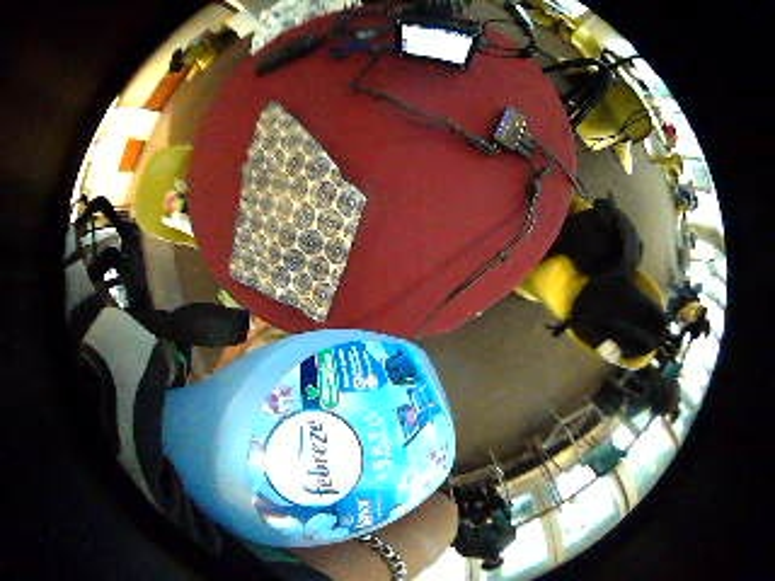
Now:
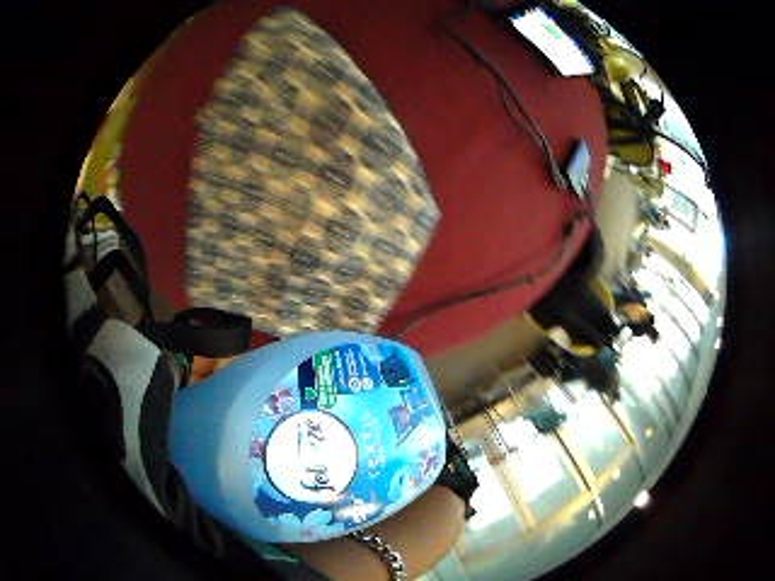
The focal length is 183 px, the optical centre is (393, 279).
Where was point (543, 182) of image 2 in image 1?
[471, 156]
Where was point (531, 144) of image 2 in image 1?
[439, 131]
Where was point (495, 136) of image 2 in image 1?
[403, 140]
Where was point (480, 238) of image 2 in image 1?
[414, 216]
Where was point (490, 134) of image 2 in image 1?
[398, 140]
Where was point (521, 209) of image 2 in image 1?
[452, 185]
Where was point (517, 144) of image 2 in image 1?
[425, 137]
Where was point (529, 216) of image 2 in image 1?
[465, 189]
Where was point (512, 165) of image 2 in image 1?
[426, 154]
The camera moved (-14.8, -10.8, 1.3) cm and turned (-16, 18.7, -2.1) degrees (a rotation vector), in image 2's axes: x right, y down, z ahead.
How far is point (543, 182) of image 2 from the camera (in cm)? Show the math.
Match in image 1: (471, 156)
Lens distortion: too large to triangulate
Depth by eye ≈ 18.0 cm
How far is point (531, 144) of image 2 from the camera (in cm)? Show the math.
Match in image 1: (439, 131)
Lens distortion: too large to triangulate
Depth by eye ≈ 15.0 cm
